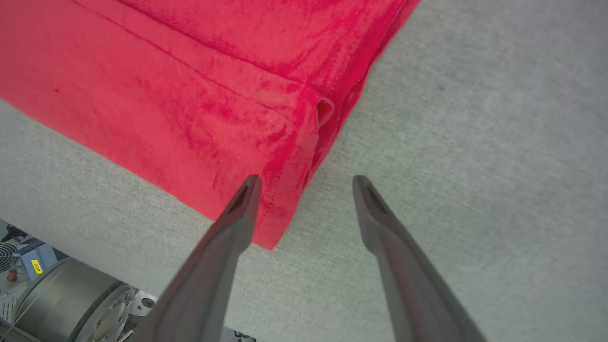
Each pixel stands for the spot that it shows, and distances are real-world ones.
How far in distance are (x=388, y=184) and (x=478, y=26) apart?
0.275 ft

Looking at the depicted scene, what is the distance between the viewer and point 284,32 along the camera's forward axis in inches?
4.13

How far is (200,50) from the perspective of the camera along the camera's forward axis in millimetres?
108

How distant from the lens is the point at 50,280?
12.08 inches

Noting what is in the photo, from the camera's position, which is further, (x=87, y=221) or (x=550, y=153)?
(x=87, y=221)

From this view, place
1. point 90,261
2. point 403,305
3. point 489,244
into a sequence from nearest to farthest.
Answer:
point 403,305, point 489,244, point 90,261

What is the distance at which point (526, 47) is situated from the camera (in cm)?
10.4

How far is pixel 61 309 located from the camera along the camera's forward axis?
29.7 cm

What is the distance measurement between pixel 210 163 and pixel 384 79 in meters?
0.10

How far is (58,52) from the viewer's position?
11.3cm

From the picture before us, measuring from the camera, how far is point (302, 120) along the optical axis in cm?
11.0

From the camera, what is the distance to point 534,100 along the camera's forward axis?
109mm

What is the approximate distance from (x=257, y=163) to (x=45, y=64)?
12.4 centimetres

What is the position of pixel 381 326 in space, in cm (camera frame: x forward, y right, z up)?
(15.8, 5.4, -10.9)

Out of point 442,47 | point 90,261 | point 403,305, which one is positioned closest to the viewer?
point 403,305

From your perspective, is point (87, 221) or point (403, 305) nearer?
point (403, 305)

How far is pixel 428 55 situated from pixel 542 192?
9.9 centimetres

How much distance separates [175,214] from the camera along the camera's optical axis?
0.467ft

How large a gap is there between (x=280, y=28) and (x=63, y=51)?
11.3 cm

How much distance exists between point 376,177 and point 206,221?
0.338ft

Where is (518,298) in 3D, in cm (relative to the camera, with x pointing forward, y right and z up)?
(14.3, 14.0, -8.4)

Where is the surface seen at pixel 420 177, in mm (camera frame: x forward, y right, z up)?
(123, 63, -5)

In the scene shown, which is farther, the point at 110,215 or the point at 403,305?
the point at 110,215
